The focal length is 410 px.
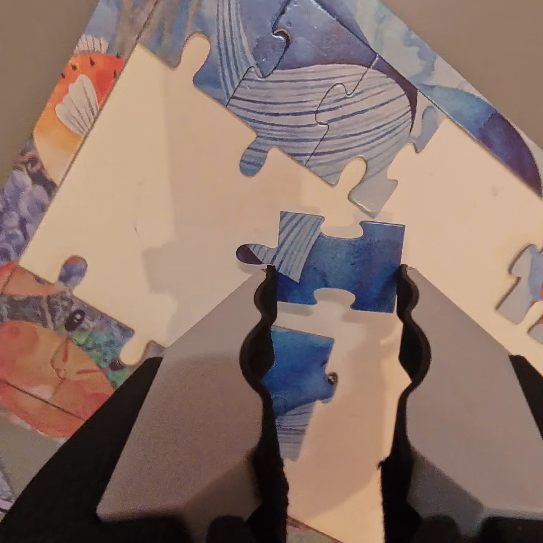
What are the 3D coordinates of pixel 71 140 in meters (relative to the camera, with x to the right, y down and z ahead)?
(-0.067, -0.045, 0.164)

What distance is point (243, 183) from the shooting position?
0.535 feet

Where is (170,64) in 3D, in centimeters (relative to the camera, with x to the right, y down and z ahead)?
(-3.2, -7.0, 15.7)

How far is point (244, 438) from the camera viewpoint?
0.236 feet

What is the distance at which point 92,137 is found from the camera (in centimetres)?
16.4

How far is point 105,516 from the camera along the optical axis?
0.063 meters

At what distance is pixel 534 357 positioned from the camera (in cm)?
16.9

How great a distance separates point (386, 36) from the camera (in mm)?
150

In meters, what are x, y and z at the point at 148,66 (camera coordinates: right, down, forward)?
(-0.039, -0.070, 0.158)

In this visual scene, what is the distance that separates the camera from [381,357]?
173mm

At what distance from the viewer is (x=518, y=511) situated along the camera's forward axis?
0.174 ft

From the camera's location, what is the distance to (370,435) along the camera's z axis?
0.594 feet
